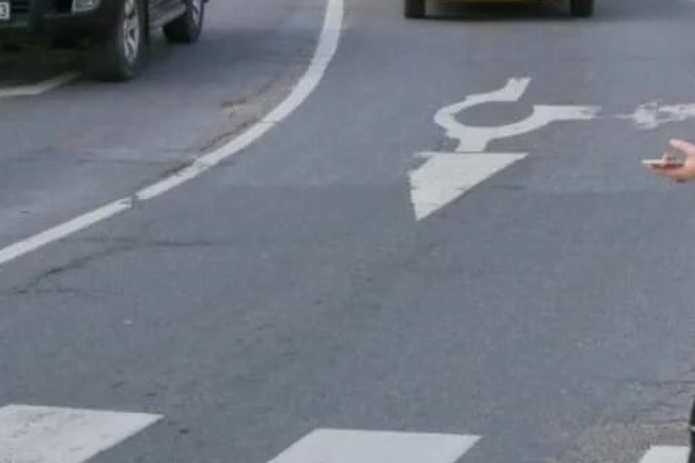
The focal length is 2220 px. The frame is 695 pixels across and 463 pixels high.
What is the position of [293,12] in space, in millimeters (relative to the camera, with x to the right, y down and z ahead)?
(-525, -2114, 21428)

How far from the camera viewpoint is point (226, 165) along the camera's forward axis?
40.6 feet

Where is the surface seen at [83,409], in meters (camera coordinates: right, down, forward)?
(-0.84, 0.57, 7.18)

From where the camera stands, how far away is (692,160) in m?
4.67

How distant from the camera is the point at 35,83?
16167 mm

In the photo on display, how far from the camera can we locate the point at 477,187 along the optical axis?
11513 millimetres

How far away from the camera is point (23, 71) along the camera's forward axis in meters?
16.9

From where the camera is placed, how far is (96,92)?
15.6m

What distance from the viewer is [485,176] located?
1185cm

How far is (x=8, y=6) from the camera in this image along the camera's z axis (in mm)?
15187

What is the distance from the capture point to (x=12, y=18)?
15.2 m

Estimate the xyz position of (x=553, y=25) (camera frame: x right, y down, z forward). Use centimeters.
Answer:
(185, -186, 1984)
